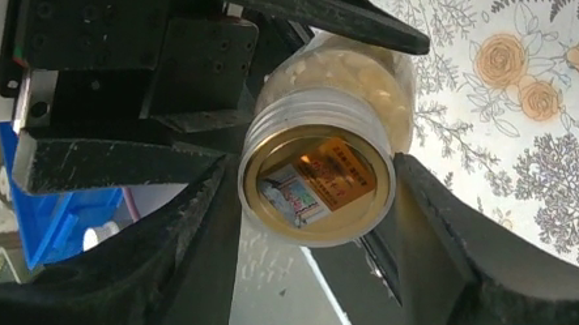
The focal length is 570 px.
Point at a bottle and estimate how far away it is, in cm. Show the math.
Pixel: (328, 132)
Endpoints: (253, 120), (391, 160)
Apparent span = sqrt((391 - 253)**2 + (160 - 120)**2) = 144 px
Real span ~ 3.7 cm
Distance = focal length * real span / apparent span = 570 * 3.7 / 144 = 14.6 cm
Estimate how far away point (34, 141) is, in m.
0.17
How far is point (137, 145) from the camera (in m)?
0.19
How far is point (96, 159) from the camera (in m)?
0.19
